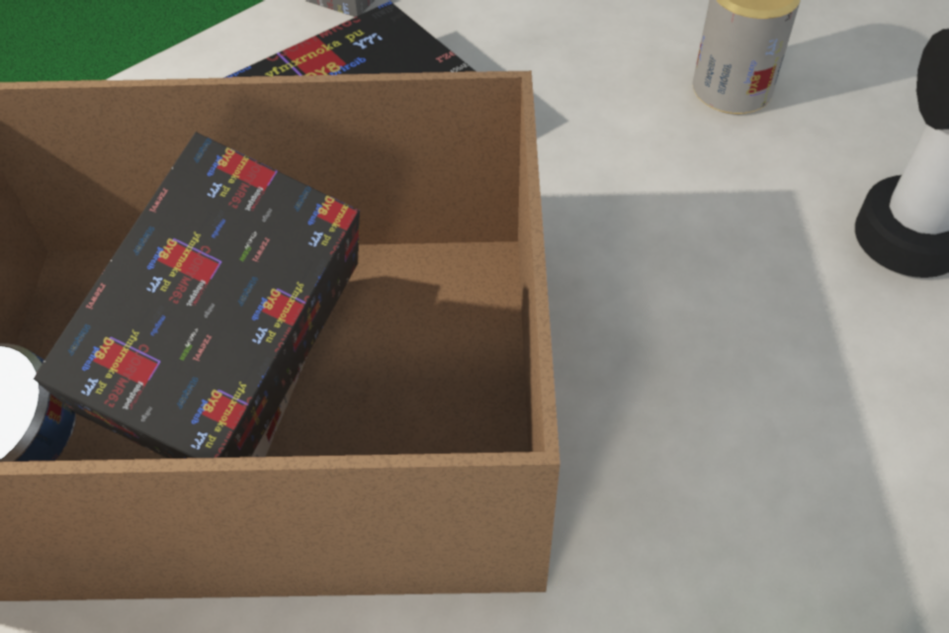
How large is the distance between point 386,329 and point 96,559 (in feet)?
0.87

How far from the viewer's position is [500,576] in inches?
22.63

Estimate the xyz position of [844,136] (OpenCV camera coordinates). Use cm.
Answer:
(33.0, -16.0, 84.1)

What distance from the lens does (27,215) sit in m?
0.74

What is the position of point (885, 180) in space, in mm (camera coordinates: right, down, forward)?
(331, -109, 759)

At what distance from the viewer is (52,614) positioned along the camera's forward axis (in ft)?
1.95

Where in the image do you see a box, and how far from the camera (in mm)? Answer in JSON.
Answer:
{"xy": [207, 307], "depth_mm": 504}

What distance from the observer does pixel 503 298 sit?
2.414 feet

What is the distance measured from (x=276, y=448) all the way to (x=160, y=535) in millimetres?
144

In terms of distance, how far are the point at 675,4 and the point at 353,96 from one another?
45.9 cm

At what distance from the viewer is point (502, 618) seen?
587 mm

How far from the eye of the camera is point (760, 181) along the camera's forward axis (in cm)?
81.0

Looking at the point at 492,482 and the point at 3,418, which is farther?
the point at 3,418

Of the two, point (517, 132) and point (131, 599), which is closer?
point (131, 599)

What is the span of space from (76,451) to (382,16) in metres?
0.46

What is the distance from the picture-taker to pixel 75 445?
2.180 feet

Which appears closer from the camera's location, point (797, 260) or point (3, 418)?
point (3, 418)

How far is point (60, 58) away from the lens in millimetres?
2072
